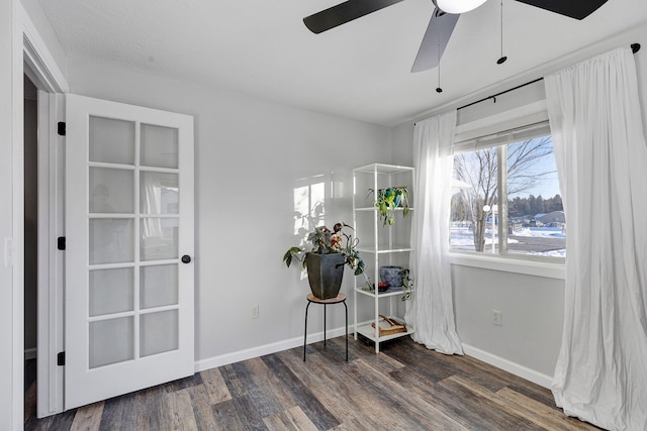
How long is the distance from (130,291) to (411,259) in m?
2.47

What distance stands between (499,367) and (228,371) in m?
2.19

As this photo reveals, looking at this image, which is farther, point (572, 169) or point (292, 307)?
point (292, 307)

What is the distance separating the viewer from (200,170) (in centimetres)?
250

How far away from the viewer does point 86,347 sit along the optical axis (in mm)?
2010

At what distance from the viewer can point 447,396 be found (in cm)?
214

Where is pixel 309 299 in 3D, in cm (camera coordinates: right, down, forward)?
(-12, 73, 268)

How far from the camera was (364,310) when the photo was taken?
11.2 ft

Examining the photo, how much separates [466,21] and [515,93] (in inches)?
40.2

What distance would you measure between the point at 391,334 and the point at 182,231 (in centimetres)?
209

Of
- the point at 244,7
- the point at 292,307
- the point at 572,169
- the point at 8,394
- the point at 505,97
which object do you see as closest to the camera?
the point at 8,394

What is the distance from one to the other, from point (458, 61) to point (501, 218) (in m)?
1.33

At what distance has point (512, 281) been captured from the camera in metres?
2.45

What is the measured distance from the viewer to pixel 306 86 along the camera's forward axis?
8.32 feet

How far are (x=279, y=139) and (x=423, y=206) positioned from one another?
1521 mm

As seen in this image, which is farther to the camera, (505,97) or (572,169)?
(505,97)

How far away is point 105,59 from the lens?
2.13 metres

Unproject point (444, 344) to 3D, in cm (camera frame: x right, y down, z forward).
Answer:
(110, 118, 281)

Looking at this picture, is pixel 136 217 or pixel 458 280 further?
pixel 458 280

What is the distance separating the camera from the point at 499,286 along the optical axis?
8.30 feet

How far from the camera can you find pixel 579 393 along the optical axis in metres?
1.93

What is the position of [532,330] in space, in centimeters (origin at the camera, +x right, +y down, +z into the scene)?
(158, 87, 233)

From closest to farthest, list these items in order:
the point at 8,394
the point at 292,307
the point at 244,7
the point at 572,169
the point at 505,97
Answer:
the point at 8,394 → the point at 244,7 → the point at 572,169 → the point at 505,97 → the point at 292,307
